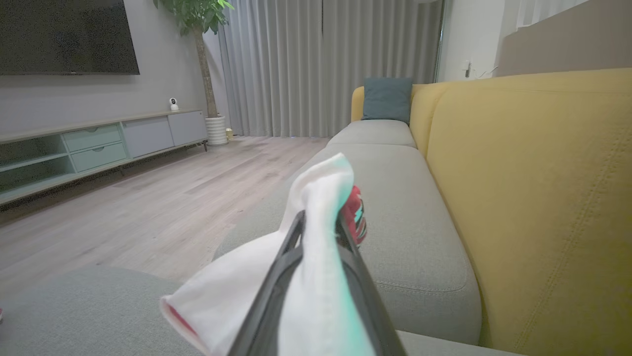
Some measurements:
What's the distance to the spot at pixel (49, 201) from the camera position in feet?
5.5 ft
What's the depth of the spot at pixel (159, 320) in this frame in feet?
1.1 ft
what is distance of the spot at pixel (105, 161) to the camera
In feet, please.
6.2 ft
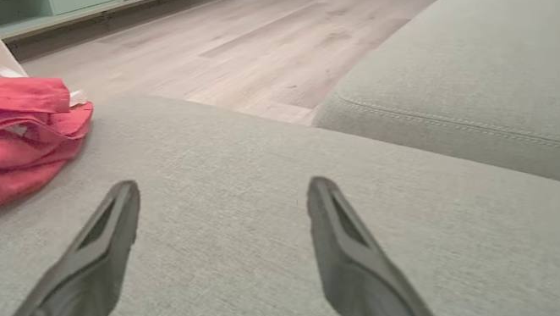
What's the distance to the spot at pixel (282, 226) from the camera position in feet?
0.9 ft
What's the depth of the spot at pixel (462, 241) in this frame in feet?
0.8 ft
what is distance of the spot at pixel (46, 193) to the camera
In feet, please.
1.0 ft
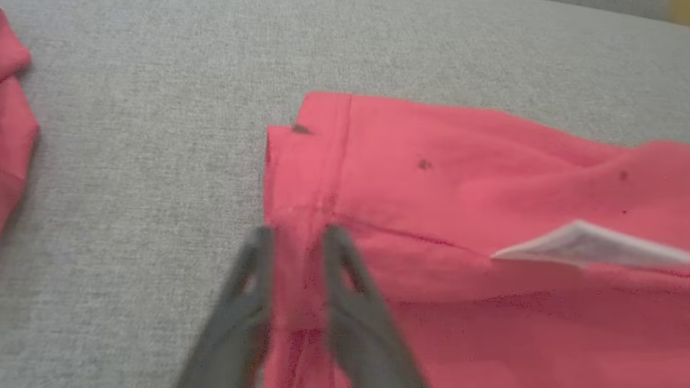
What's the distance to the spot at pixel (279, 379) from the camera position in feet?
0.4 ft
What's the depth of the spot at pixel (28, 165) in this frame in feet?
0.4 ft
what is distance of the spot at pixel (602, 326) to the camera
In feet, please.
0.5 ft
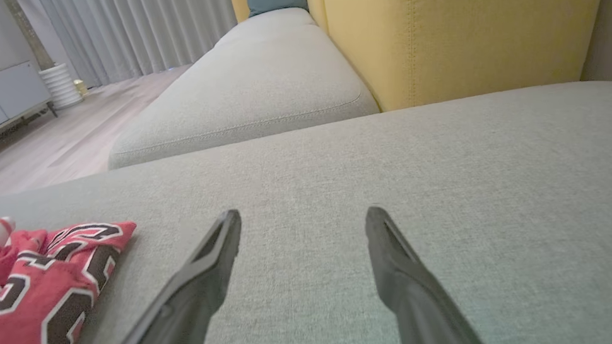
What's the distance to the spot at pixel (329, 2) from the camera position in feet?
4.1 ft
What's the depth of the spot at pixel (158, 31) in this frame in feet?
11.1 ft
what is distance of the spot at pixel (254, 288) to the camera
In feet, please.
0.6 ft
